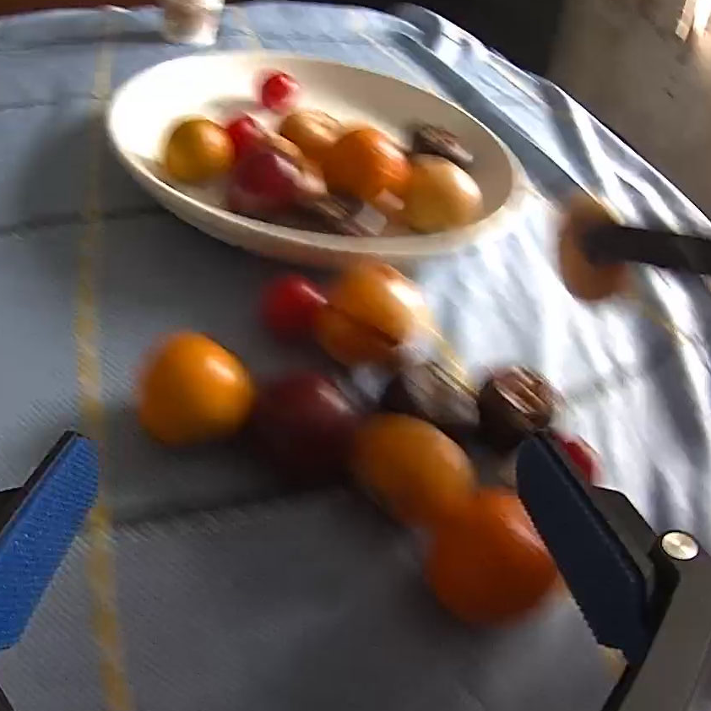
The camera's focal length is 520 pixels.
how far away is the white plate from the camera in this shot
[cm] Just the number.
=> 36.1
How wide should I open the fingers to get around the red cherry tomato at [293, 303]? [cm] Just the number.
=> 2.4
How far off is the red cherry tomato at [293, 303] from whoever took this picture? [cm] Just the number.
=> 21.0
